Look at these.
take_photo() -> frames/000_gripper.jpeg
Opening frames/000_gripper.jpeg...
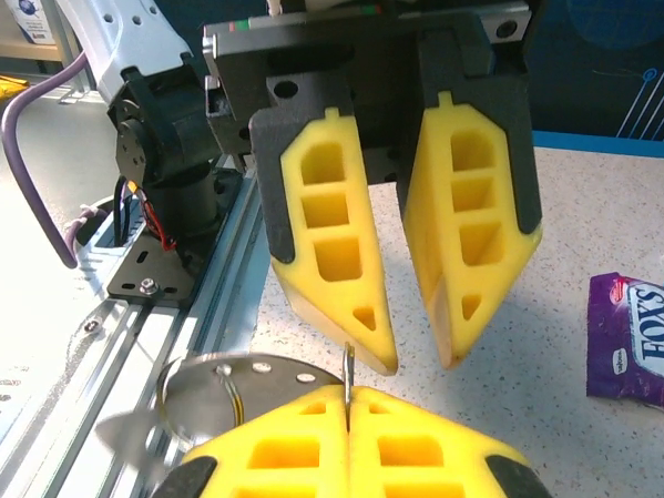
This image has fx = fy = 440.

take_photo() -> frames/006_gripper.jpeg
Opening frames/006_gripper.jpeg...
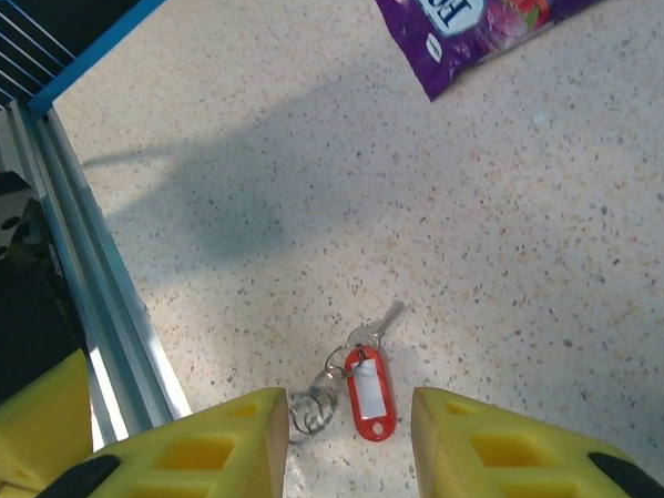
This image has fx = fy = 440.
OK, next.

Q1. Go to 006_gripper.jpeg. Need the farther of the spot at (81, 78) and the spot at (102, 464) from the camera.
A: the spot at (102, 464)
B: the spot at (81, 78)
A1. B: the spot at (81, 78)

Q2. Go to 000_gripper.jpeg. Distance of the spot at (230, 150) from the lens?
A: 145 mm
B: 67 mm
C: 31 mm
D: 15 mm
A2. A: 145 mm

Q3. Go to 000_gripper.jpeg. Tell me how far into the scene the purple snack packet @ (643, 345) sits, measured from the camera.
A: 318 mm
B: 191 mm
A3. A: 318 mm

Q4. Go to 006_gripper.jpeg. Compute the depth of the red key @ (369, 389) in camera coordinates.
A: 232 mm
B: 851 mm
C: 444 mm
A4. A: 232 mm

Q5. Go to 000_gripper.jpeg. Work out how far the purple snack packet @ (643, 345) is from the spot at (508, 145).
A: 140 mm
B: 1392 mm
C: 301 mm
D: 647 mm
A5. C: 301 mm

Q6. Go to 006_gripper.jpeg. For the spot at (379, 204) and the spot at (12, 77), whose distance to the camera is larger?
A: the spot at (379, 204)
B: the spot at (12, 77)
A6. B: the spot at (12, 77)

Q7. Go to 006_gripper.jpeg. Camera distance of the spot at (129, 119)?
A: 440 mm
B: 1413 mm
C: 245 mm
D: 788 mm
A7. A: 440 mm

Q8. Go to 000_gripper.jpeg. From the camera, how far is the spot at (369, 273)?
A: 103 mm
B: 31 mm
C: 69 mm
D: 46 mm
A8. A: 103 mm

